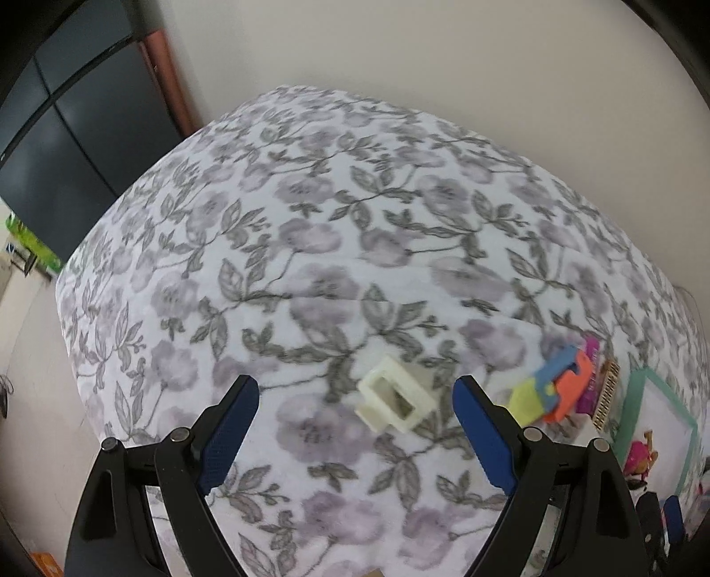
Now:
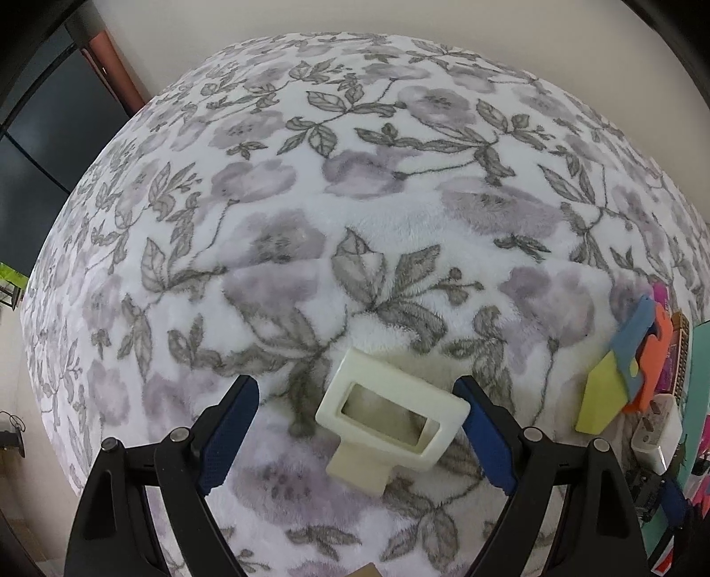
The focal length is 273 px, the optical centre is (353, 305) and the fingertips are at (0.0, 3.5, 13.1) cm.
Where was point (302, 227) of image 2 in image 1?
[344, 279]
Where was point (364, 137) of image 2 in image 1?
[389, 219]
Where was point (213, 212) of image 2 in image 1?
[281, 254]
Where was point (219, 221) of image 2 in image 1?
[287, 262]
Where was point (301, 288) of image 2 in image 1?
[341, 316]
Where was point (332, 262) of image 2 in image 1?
[361, 303]
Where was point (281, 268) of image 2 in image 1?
[329, 302]
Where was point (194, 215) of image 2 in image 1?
[266, 252]
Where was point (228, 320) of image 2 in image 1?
[291, 328]
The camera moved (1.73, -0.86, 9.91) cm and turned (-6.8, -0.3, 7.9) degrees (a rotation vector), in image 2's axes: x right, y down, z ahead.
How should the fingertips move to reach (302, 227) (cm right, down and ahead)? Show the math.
Match in image 1: (344, 279)
Lens distortion: too large to triangulate
Depth by eye ≈ 15.0 cm
Right of the camera ≈ -2.9 cm
Down from the camera ≈ -4.4 cm
From the fingertips = (right, down, depth) − fingertips = (-2.9, -4.4, 15.0) − (0.0, 3.5, 13.1) = (-2.9, -7.9, 1.9) cm
Is that point where the fingertips would close? no
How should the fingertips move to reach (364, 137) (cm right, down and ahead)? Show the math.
Match in image 1: (389, 219)
Lens distortion: too large to triangulate
Depth by eye ≈ 17.2 cm
Right of the camera ≈ 0.8 cm
Down from the camera ≈ -12.2 cm
From the fingertips = (right, down, depth) − fingertips = (0.8, -12.2, 17.2) − (0.0, 3.5, 13.1) = (0.8, -15.7, 4.1) cm
Is that point where the fingertips would close? no
